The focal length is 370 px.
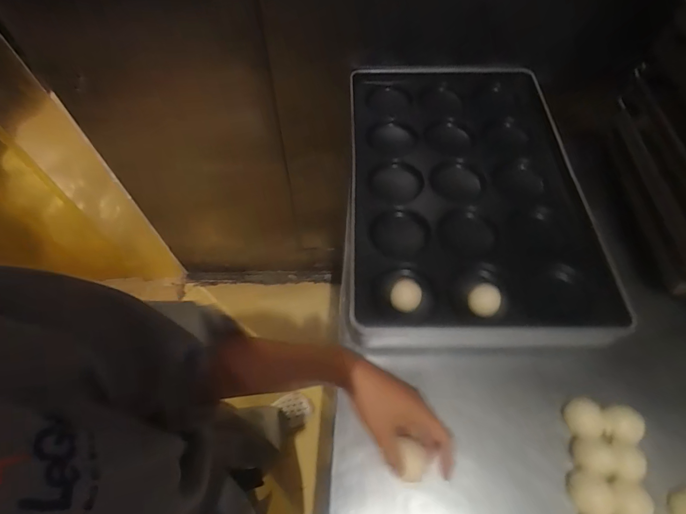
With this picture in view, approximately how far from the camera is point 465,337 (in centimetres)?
52.2

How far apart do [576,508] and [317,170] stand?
112.9cm

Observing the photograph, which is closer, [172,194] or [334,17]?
[334,17]

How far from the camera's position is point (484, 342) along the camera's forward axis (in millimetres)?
526

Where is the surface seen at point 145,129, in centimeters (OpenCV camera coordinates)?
(-63.8, -41.1, 118.4)

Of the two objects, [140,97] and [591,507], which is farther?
[140,97]

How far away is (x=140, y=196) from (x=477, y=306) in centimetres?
131.4

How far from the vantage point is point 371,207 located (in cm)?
66.1

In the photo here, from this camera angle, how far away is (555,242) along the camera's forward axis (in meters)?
0.585

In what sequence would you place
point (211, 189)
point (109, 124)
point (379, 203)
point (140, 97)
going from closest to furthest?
point (379, 203)
point (140, 97)
point (109, 124)
point (211, 189)

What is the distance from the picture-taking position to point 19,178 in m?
1.075

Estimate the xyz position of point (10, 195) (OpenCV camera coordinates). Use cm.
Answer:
(-97.8, -18.2, 108.1)

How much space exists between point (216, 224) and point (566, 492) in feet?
4.468

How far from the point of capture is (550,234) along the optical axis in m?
0.596

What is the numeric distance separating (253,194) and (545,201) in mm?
1036

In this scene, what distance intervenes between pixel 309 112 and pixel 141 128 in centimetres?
55.0

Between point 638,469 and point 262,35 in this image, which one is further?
point 262,35

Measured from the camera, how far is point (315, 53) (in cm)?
91.8

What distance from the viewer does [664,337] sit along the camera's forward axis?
24.85 inches

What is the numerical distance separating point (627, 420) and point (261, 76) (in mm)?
1055

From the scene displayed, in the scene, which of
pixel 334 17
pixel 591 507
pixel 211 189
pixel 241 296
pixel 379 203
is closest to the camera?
pixel 591 507

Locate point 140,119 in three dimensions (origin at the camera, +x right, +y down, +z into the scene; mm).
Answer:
(-636, -432, 1156)

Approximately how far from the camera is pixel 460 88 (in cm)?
79.0
